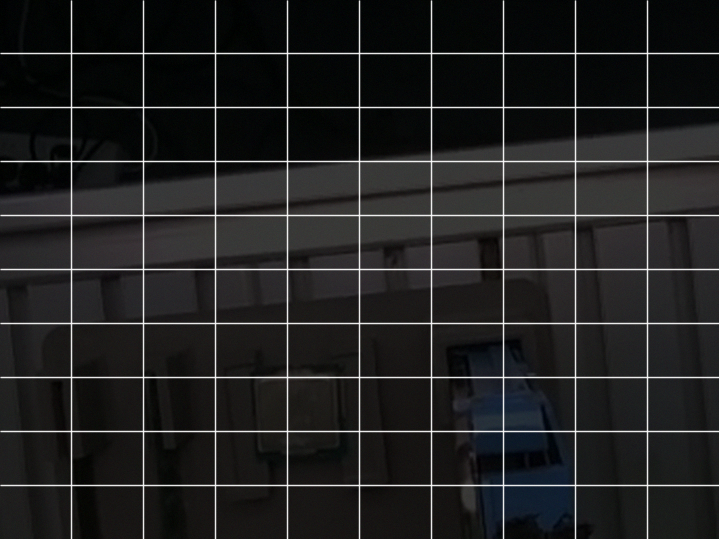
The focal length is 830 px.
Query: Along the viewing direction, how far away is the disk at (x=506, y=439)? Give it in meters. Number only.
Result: 0.193
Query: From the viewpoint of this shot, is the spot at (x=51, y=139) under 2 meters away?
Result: Yes.
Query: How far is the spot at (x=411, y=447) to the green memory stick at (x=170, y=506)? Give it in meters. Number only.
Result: 0.096
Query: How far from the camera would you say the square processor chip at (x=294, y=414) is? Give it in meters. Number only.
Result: 0.334
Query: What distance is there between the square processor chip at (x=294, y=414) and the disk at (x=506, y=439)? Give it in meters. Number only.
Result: 0.154
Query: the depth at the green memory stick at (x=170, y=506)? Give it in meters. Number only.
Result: 0.336
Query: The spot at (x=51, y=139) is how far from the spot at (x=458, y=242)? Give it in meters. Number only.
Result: 0.978
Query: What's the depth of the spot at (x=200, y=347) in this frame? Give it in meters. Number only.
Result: 0.347
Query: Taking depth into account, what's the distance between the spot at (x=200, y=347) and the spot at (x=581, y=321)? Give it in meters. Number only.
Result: 0.157
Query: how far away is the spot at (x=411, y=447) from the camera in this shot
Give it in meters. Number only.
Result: 0.341
